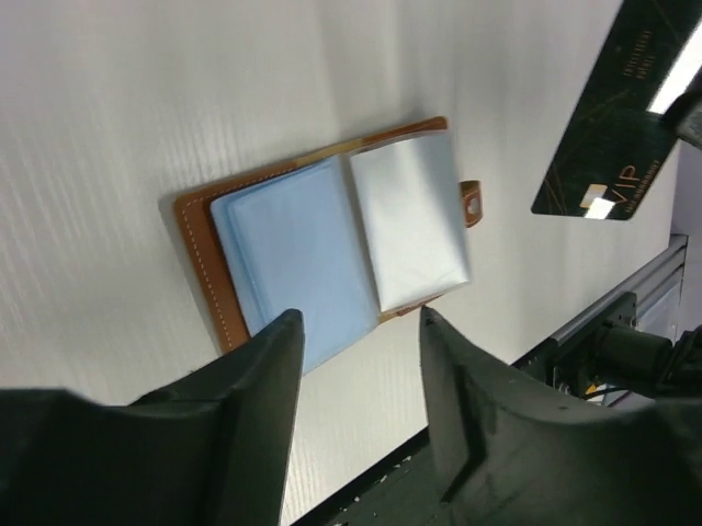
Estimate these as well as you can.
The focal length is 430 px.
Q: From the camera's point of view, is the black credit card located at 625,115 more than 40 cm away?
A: No.
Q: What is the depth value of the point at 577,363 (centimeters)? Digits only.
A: 42.2
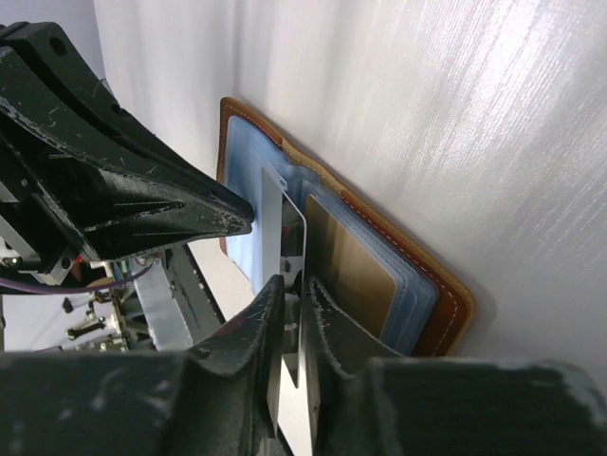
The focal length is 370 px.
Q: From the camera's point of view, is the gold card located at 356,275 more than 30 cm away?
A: No.
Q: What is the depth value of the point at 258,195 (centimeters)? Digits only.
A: 17.6
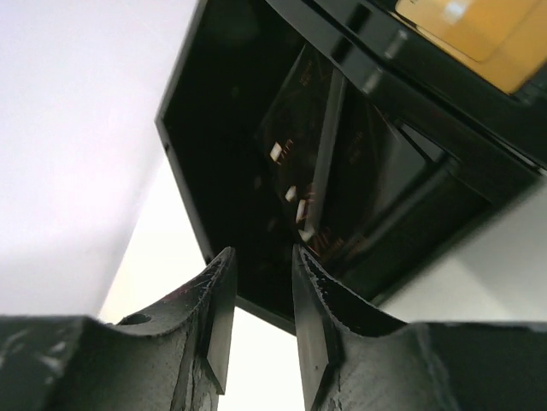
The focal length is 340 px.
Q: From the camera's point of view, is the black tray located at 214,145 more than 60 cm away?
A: No.
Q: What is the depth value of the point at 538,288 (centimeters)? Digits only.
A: 12.3
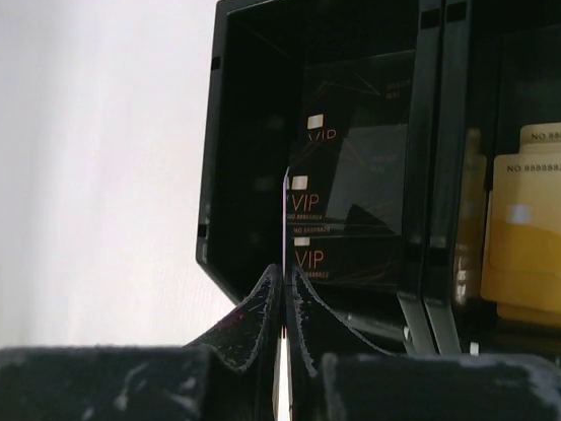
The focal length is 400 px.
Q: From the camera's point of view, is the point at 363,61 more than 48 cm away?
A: No.
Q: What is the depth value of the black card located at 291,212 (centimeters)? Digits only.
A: 25.0
